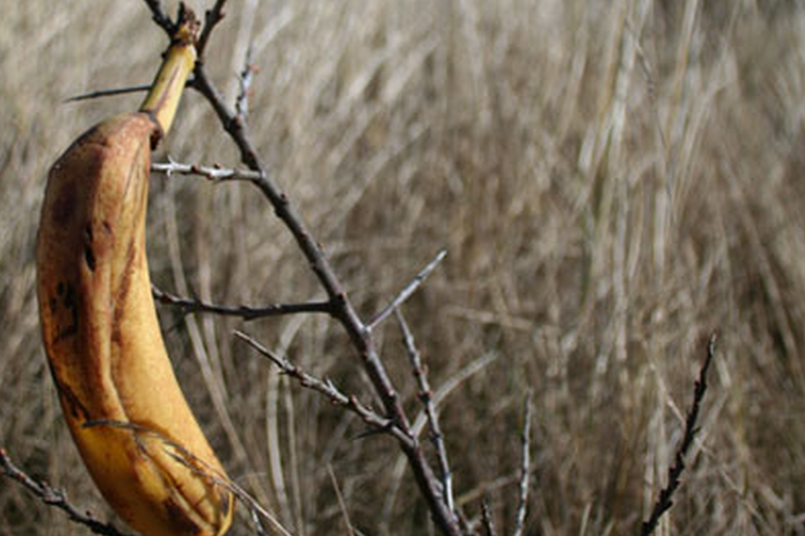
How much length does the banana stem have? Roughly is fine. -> 4cm
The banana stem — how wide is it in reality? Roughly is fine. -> 1cm
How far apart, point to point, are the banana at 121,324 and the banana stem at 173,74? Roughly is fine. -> 8cm
